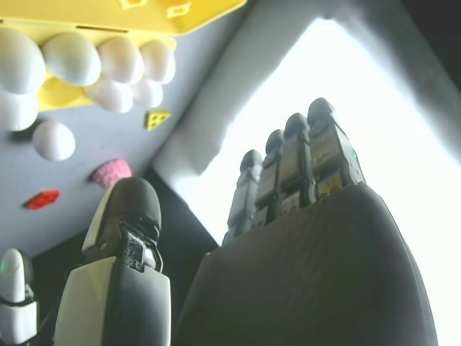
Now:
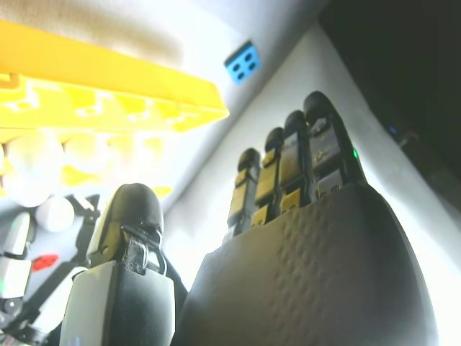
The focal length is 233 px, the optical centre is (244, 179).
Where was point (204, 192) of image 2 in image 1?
[206, 116]
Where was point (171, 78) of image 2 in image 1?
out of view
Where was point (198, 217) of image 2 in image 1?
[200, 144]
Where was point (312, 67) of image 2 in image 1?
out of view
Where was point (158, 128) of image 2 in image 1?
[155, 27]
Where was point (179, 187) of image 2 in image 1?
[177, 110]
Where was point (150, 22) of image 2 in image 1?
out of view
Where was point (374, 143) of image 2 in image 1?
[410, 43]
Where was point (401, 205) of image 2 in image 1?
[431, 116]
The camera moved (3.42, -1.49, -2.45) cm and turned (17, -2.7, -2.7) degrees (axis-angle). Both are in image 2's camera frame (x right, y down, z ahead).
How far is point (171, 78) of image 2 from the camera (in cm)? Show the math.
Same point in image 1: out of view, so can't triangulate
Depth by eye ≈ 19.9 cm
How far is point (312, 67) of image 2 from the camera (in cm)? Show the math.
Same point in image 1: out of view, so can't triangulate
Depth by eye ≈ 33.5 cm
